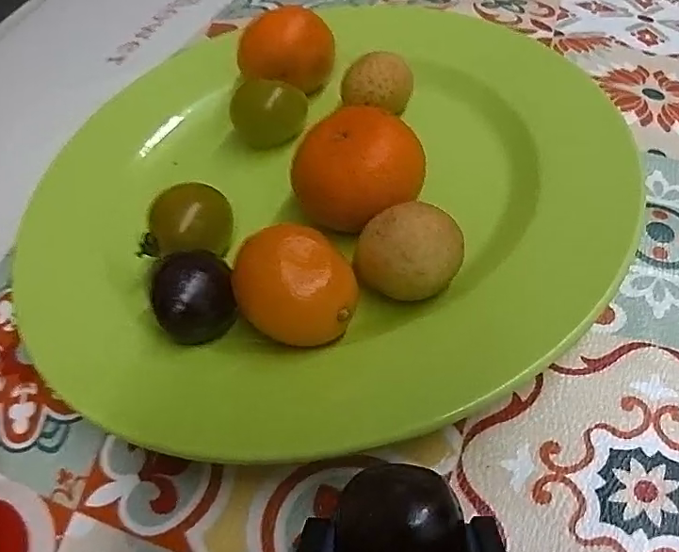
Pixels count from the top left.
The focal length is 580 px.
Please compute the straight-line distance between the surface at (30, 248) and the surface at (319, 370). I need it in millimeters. approximately 125 mm
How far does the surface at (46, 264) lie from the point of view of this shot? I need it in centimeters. approximately 18.8 cm
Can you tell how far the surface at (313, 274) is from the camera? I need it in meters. approximately 0.146 m
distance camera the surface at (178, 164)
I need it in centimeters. approximately 22.9 cm
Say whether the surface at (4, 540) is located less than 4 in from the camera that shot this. nope
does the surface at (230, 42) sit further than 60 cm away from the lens nope
